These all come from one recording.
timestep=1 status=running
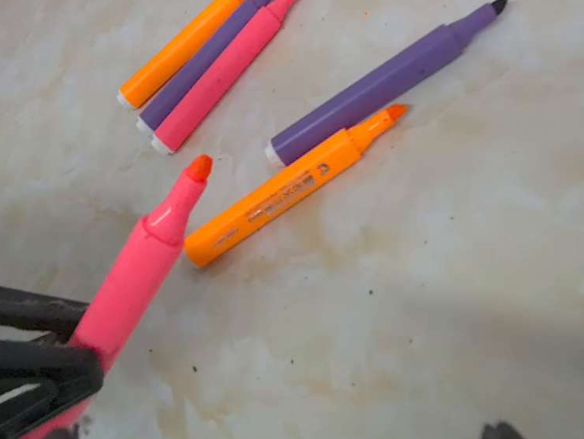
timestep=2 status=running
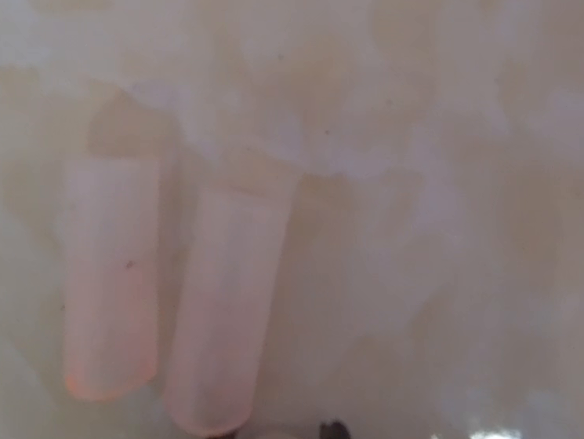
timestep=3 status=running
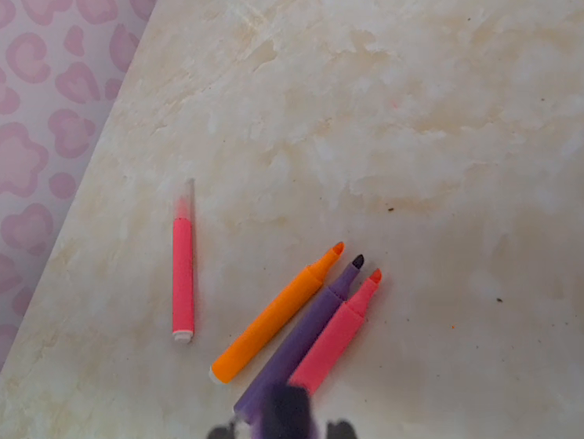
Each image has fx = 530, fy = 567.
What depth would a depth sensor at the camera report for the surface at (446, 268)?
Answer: The camera sees the surface at (446, 268) at a depth of 11.6 inches.
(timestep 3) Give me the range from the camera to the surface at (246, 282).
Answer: The surface at (246, 282) appears at a camera distance of 15.3 inches.
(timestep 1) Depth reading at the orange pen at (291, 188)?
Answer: The orange pen at (291, 188) lies at roughly 9.3 inches from the camera.
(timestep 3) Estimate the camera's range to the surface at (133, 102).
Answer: The depth of the surface at (133, 102) is 24.1 inches.
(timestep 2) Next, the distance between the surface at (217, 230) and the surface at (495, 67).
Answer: In the real scene, the surface at (217, 230) and the surface at (495, 67) are separated by 2.2 inches, point to point.
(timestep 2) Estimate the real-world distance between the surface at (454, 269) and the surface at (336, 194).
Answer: Between the surface at (454, 269) and the surface at (336, 194), the distance is 1.0 inches.
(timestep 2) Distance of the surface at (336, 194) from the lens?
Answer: The distance between the lens and the surface at (336, 194) is 3.7 inches.
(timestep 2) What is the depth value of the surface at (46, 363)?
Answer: Judging by eye, the surface at (46, 363) is 3.9 inches from the camera.
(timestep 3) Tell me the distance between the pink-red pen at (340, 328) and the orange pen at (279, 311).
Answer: Going straight from the pink-red pen at (340, 328) to the orange pen at (279, 311) covers 1.9 inches.
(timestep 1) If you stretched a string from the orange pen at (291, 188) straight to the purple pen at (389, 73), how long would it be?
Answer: From the orange pen at (291, 188) to the purple pen at (389, 73) it is 2.6 inches.
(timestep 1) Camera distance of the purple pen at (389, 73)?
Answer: The purple pen at (389, 73) has a depth from the camera of 9.2 inches.
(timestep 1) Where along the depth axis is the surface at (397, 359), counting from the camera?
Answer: The range from the camera to the surface at (397, 359) is 7.9 inches.
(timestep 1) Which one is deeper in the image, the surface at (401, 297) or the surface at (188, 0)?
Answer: For the surface at (188, 0) versus the surface at (401, 297), the deeper object is the surface at (188, 0).
